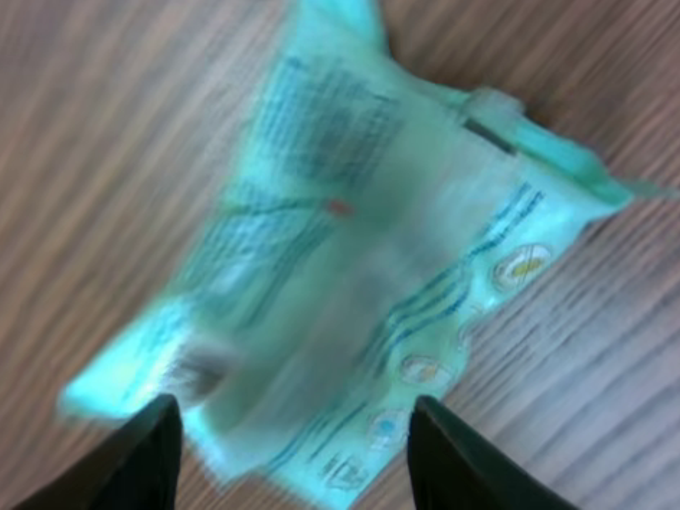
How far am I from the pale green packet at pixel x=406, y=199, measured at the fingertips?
I estimate 5.7cm.

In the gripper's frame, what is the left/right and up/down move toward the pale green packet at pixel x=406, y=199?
Go 2.7cm right and 3.5cm up.

